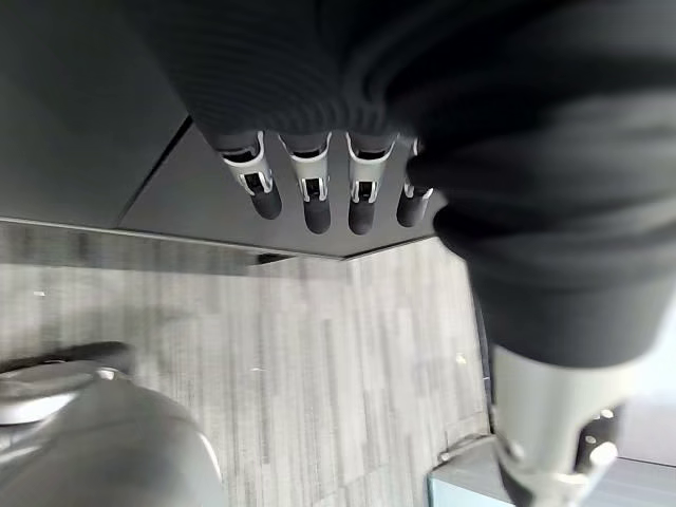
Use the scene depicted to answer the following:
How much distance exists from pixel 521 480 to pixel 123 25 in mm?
231

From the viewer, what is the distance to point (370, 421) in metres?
0.984

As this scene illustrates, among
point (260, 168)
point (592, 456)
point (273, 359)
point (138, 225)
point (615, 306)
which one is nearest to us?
point (615, 306)

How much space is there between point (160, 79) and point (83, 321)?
51.9cm

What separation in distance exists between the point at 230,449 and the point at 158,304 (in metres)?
0.331

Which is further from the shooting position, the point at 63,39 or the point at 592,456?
the point at 63,39

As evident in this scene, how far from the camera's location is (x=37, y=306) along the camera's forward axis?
497 mm

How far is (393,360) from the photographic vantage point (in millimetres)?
1099

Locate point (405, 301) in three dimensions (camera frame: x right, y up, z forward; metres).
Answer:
(0.216, -0.099, 1.194)

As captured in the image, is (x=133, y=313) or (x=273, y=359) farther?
(x=273, y=359)

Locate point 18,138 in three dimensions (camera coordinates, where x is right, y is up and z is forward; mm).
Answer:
(-215, 89, 213)

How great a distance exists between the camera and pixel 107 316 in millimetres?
557

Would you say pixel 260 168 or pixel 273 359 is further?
pixel 273 359

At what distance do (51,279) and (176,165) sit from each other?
0.422 meters

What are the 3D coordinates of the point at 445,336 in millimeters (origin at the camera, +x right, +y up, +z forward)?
(415, -259, 1373)

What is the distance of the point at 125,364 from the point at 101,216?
33.0cm

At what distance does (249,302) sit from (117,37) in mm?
636

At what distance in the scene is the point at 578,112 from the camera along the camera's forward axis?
44mm

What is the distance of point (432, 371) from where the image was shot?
4.173 feet

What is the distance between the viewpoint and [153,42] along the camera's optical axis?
0.068m

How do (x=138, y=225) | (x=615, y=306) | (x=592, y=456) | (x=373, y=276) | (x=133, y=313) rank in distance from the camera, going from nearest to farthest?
1. (x=615, y=306)
2. (x=592, y=456)
3. (x=138, y=225)
4. (x=133, y=313)
5. (x=373, y=276)

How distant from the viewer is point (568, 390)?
7.4 centimetres

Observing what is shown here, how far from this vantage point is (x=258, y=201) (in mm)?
165
